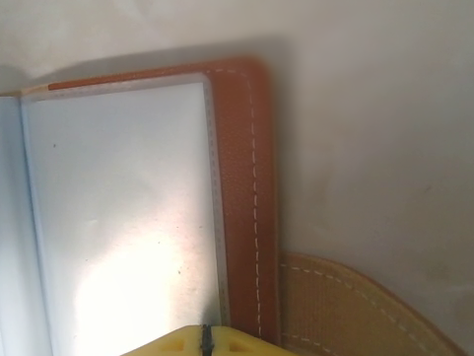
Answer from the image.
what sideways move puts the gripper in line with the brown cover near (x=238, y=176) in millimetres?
6 to the right
